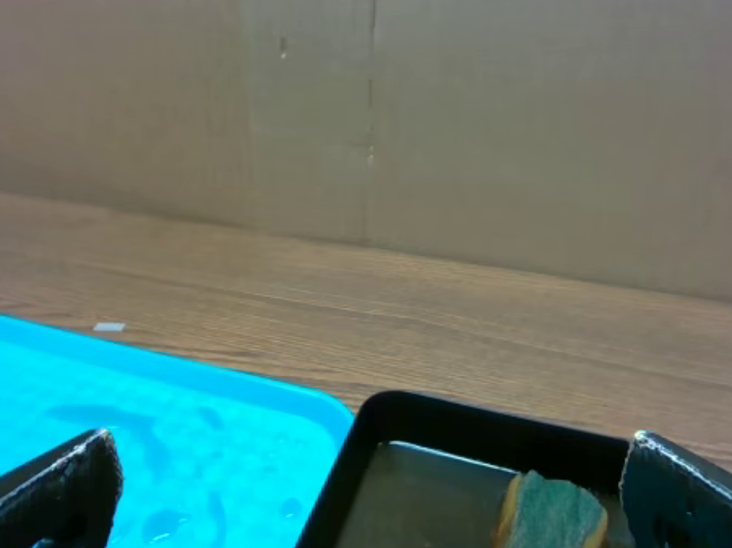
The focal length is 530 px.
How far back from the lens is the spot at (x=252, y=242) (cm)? The spot at (x=252, y=242) sits about 66.1 cm away.
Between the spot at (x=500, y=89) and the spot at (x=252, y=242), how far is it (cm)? Best guess: 34.2 cm.
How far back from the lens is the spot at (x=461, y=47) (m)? The spot at (x=461, y=47) sits about 0.531 m away.
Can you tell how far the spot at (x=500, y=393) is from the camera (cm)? About 41.0 cm.
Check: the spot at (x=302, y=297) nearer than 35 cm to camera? nope
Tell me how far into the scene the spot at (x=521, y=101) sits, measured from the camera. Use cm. That's 53.8 cm.
